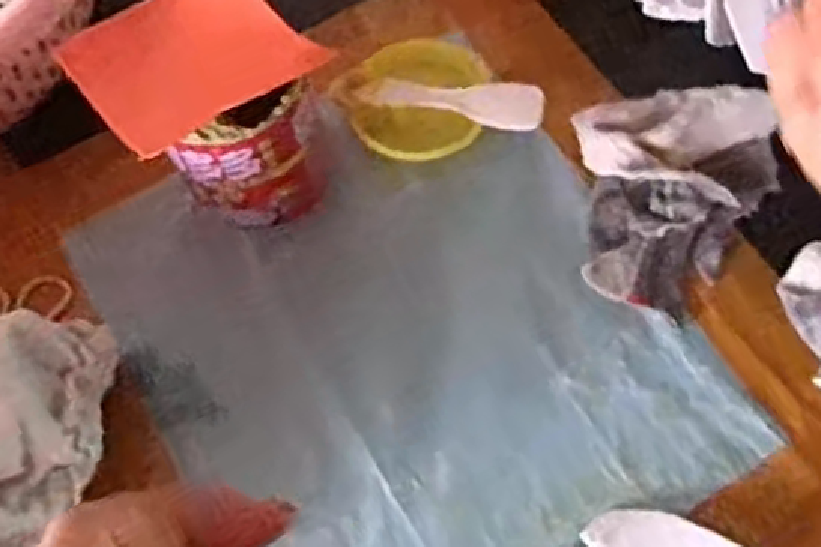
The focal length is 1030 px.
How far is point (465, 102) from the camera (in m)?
0.471
